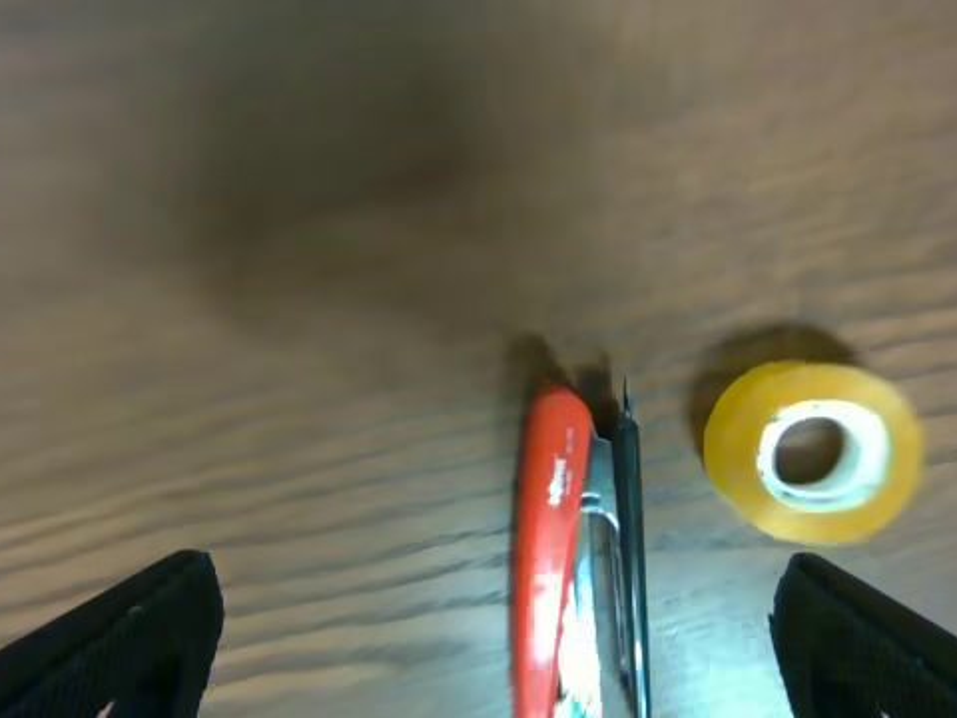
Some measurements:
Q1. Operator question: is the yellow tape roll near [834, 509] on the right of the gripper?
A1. yes

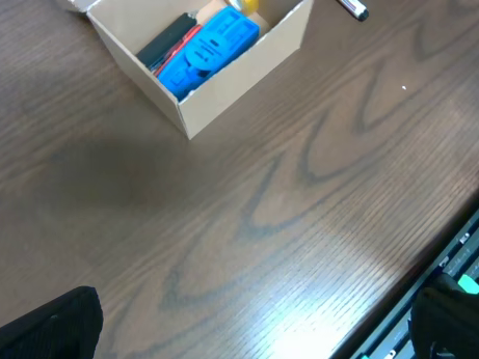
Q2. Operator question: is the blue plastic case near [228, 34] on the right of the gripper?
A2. no

